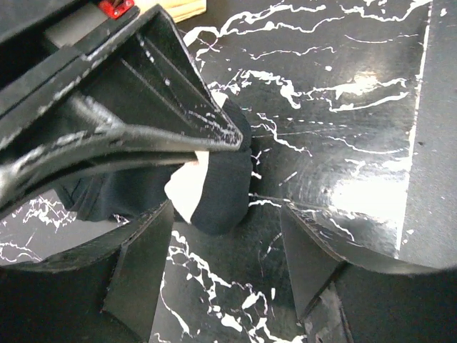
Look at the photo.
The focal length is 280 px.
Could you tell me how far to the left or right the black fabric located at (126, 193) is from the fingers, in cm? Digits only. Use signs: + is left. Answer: +7.3
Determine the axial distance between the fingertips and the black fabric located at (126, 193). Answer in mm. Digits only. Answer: 37
